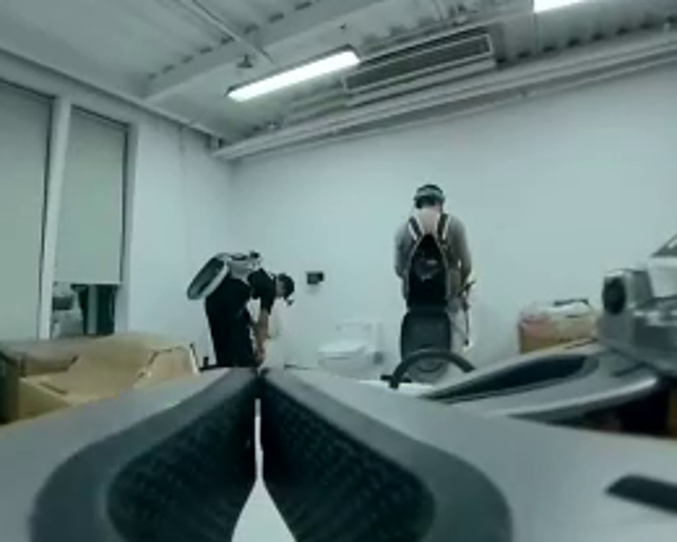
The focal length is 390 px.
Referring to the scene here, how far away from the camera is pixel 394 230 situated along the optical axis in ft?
12.755

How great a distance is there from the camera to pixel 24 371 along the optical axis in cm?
183.4

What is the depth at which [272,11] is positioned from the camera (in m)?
2.366

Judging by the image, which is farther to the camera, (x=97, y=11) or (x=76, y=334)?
(x=76, y=334)

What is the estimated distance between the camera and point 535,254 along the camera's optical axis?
344.2 cm

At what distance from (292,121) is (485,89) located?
6.331 ft

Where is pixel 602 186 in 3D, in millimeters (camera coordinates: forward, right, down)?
(3192, 2314, -613)

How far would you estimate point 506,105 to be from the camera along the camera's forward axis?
340.9cm

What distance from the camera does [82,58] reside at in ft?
8.063

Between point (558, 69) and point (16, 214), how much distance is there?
4.529m

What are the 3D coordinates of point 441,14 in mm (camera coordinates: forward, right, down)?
(2572, 862, -1862)

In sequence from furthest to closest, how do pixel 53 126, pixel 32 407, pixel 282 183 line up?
pixel 282 183
pixel 53 126
pixel 32 407

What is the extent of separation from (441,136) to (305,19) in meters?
1.831

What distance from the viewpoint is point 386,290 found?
3952 millimetres

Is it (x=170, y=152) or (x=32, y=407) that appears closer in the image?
(x=32, y=407)

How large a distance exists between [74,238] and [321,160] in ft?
8.546

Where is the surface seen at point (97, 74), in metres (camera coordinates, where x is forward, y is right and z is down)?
(2.610, -2.017, -1.614)

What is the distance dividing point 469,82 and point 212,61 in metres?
2.190

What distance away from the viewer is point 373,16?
2.556 metres

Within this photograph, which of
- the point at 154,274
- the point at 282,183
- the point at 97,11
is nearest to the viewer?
the point at 97,11

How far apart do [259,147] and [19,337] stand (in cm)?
295.2

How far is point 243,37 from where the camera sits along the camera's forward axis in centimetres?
235.1

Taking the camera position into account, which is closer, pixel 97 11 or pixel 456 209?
pixel 97 11
